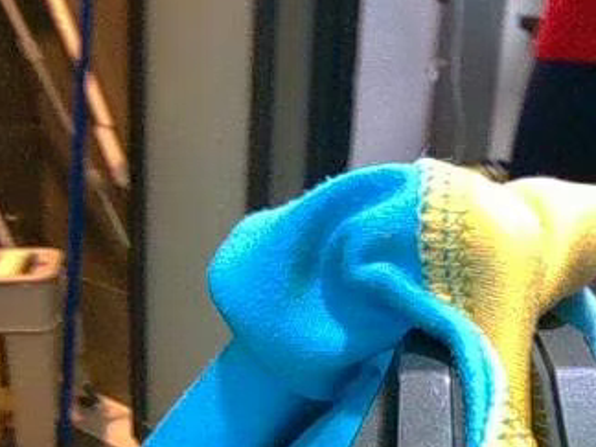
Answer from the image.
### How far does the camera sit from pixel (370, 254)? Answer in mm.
96 millimeters

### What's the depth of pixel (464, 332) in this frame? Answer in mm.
84 millimeters

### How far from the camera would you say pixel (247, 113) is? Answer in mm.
967 millimeters

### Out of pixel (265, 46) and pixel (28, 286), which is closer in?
pixel (265, 46)

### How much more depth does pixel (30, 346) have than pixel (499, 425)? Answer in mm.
1158 millimeters

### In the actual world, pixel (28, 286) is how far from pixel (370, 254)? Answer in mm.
1187 millimeters

